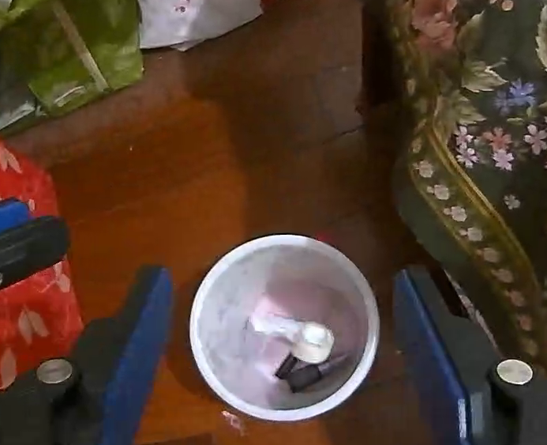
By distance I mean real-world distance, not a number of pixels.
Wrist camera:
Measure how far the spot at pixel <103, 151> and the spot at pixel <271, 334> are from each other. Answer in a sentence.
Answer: I'd say 40.7 cm.
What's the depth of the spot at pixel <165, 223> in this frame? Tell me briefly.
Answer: 70.9 cm from the camera.
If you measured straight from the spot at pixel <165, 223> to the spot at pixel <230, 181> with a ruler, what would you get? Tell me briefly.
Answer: approx 11.5 cm
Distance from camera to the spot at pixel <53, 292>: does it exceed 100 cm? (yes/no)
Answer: No
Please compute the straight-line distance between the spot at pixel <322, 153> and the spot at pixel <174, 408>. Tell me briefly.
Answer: Around 41.9 cm.
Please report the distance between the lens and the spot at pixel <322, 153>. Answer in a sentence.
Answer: The spot at pixel <322, 153> sits about 70.3 cm away.
